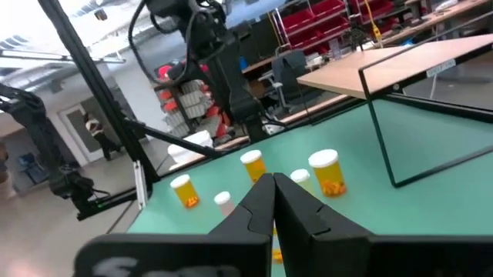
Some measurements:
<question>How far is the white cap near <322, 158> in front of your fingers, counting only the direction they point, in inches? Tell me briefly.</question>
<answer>Something like 10.0 inches.</answer>
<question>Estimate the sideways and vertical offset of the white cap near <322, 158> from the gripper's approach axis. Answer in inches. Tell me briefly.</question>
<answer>The gripper should go 4.1 inches right and 4.2 inches down.</answer>
